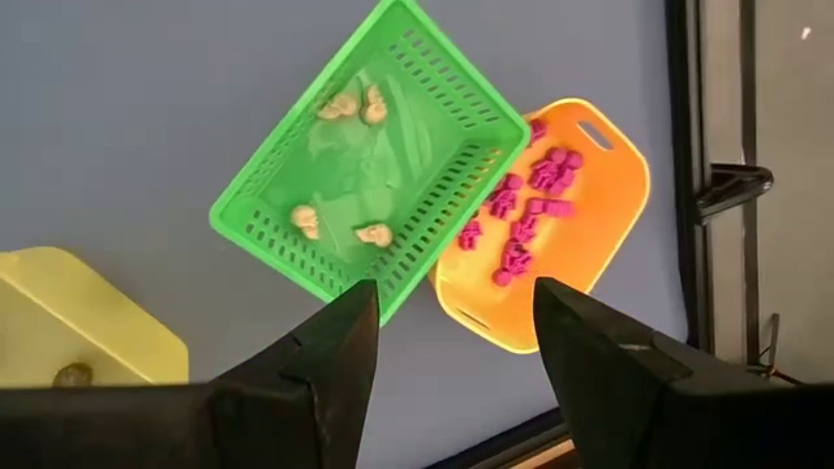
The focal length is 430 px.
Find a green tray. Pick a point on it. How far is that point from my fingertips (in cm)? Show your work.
Where the fingertips would meet: at (455, 307), depth: about 10.9 cm
Green tray: at (404, 173), depth: about 28.8 cm
Forward = object depth - fingertip depth = 28.8 - 10.9 = 17.9 cm
Right of the fingertips: about -1.7 cm
Down from the fingertips: about -5.9 cm
Straight-line distance = sqrt(forward^2 + right^2 + down^2) = sqrt(17.9^2 + (-1.7)^2 + (-5.9)^2) = 18.9 cm
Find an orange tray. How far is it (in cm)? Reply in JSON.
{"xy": [577, 241], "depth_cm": 31.1}
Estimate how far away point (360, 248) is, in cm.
28.7
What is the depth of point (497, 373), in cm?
34.6
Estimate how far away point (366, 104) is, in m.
0.262
